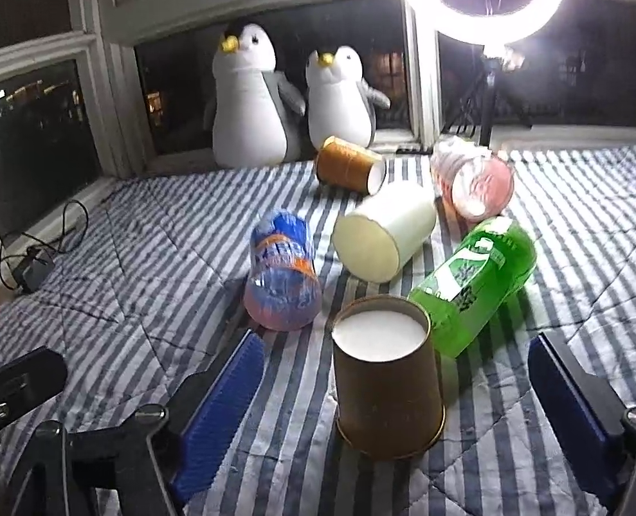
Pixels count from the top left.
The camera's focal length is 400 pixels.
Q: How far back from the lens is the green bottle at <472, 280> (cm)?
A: 27.4 centimetres
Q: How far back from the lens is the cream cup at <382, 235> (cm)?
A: 35.4 centimetres
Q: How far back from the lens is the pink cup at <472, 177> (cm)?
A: 42.2 centimetres
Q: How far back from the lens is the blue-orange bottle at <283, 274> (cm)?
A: 33.0 centimetres
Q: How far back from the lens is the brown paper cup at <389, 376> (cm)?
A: 19.5 centimetres
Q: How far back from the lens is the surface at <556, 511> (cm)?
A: 16.5 centimetres
